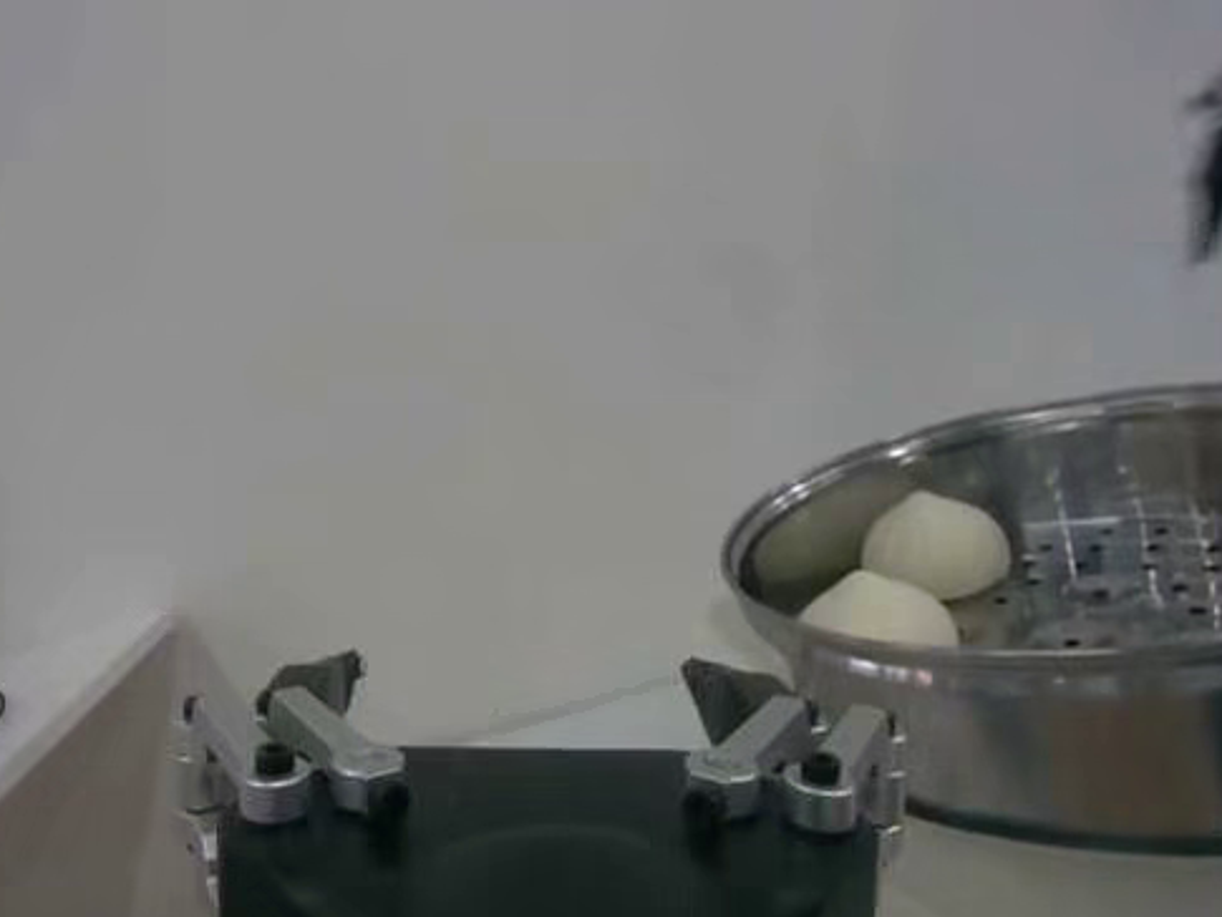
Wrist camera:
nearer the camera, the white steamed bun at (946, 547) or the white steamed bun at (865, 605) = The white steamed bun at (865, 605)
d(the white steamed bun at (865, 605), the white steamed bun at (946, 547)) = 10.0cm
